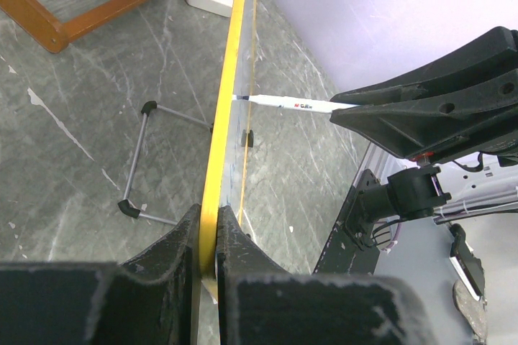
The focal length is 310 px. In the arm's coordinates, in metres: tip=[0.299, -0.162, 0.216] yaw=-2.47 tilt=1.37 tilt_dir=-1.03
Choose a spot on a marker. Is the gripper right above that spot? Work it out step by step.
Marker: at (285, 102)
Spot straight below the gripper: (97, 266)
Error right in the image ≈ 0.079 m
Error up in the image ≈ 0.114 m
Image right, in the arm's axes = (cos(yaw), sin(yaw)) = (cos(-2.47), sin(-2.47)) = (-0.783, -0.622)
Image up, in the arm's axes = (-sin(yaw), cos(yaw)) = (0.622, -0.783)
Move = error right × image right + error up × image up = 0.079 × (-0.783, -0.622) + 0.114 × (0.622, -0.783) = (0.009, -0.138) m
Goal = tip + move = (0.299, -0.162) + (0.009, -0.138) = (0.308, -0.300) m
Distance to move = √(0.009² + (-0.138)²) = 0.138 m
Lined up (within 0.02 m)? 0.138 ≥ 0.02, so no
